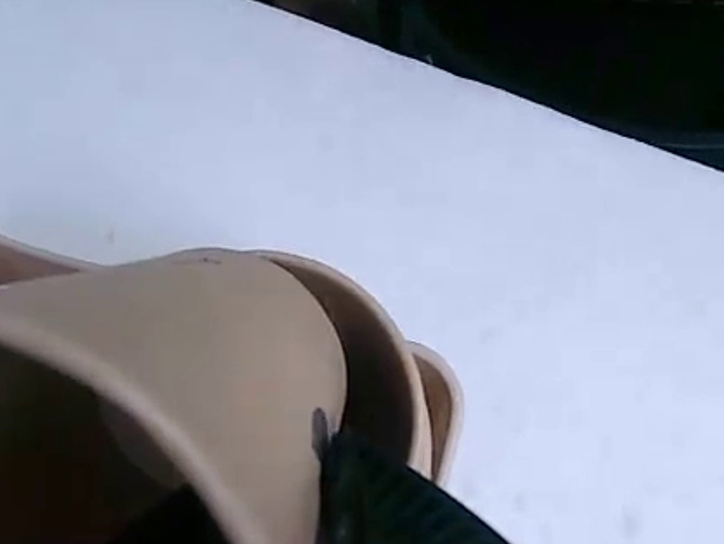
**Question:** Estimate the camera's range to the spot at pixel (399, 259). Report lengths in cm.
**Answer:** About 37.7 centimetres from the camera.

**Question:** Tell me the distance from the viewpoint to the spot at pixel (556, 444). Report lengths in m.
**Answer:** Close to 0.332 metres.

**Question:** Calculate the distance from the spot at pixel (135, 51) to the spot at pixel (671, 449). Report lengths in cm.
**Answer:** Somewhere around 34.7 centimetres.

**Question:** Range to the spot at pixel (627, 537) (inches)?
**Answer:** 12.3 inches from the camera.

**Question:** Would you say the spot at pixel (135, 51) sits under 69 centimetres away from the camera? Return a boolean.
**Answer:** true

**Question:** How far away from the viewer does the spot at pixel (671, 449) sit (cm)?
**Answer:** The spot at pixel (671, 449) sits about 33.2 centimetres away.

